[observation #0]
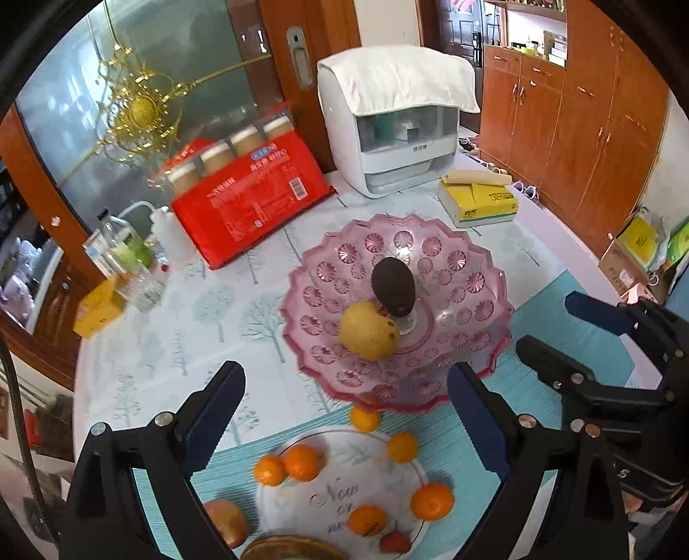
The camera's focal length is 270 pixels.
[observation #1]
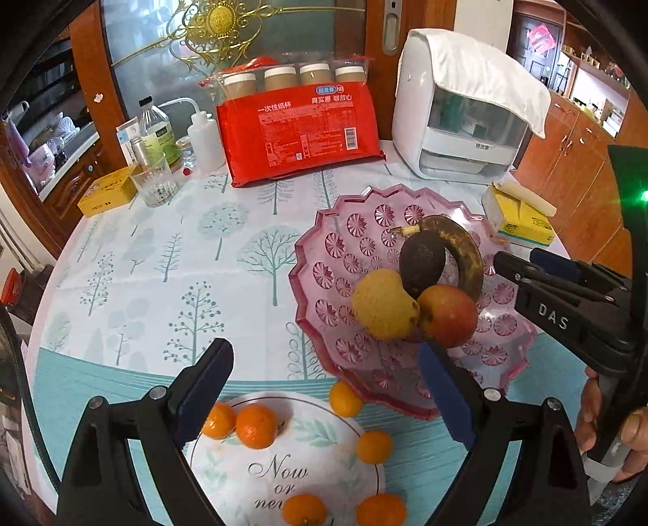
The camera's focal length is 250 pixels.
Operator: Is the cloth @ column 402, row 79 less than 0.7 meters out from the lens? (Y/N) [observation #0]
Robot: Y
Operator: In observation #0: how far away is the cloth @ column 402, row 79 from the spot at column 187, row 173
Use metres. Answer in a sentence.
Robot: distance from the spot at column 187, row 173 to the cloth @ column 402, row 79 is roughly 0.392 meters
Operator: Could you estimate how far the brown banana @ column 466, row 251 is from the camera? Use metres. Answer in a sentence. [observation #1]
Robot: The brown banana @ column 466, row 251 has a depth from the camera of 0.264 meters.
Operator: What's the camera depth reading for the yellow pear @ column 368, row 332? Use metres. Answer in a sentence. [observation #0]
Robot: The range from the camera to the yellow pear @ column 368, row 332 is 0.282 meters.
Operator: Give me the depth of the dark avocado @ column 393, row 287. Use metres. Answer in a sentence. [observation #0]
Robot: From where the picture was taken, the dark avocado @ column 393, row 287 is about 0.331 meters away.
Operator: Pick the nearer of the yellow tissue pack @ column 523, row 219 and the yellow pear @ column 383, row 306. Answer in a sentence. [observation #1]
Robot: Between the yellow tissue pack @ column 523, row 219 and the yellow pear @ column 383, row 306, the one that comes first in depth is the yellow pear.
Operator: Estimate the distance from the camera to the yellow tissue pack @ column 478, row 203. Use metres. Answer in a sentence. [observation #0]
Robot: The photo places the yellow tissue pack @ column 478, row 203 at a depth of 0.399 meters.
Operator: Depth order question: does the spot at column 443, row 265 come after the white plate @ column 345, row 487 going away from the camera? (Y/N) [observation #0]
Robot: Y
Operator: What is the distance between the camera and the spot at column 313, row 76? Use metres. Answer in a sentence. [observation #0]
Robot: The range from the camera to the spot at column 313, row 76 is 0.429 meters.
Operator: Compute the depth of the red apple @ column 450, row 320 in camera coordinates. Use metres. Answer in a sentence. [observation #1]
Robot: The distance from the camera to the red apple @ column 450, row 320 is 0.212 meters.
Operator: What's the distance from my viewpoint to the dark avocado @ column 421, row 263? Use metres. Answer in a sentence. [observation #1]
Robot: The camera's distance to the dark avocado @ column 421, row 263 comes out to 0.262 meters.
